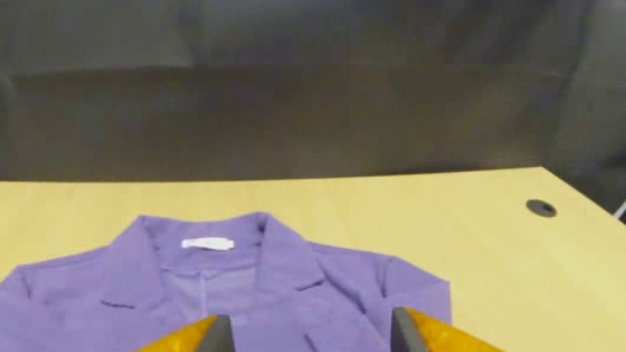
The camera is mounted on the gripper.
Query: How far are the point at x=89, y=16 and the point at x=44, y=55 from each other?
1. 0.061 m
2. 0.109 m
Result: 2
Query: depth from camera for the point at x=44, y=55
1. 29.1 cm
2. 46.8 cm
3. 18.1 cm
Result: 2
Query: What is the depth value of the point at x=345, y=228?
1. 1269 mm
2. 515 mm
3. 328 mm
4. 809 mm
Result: 2
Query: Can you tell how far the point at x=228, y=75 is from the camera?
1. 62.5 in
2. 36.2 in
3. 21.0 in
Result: 3
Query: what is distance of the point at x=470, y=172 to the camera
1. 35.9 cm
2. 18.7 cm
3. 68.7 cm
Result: 3
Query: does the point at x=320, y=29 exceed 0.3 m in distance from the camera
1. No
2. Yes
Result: 2
